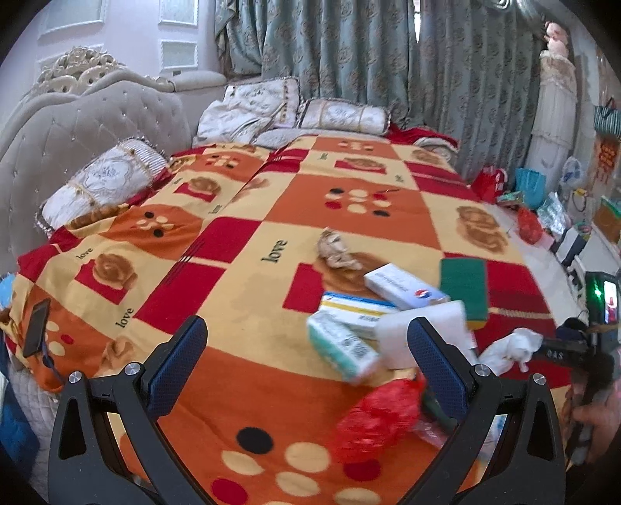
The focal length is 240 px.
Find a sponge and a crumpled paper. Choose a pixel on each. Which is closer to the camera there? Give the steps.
Sponge: at (464, 288), depth ~ 24.6 cm
Crumpled paper: at (337, 249), depth ~ 32.8 cm
Comparison: 24.6 < 32.8
Answer: sponge
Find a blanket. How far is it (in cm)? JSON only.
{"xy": [248, 280], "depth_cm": 32.5}
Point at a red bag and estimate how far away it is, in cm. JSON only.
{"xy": [379, 418], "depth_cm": 13.9}
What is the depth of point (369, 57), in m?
1.342
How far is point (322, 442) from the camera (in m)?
0.166
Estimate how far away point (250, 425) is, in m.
0.178
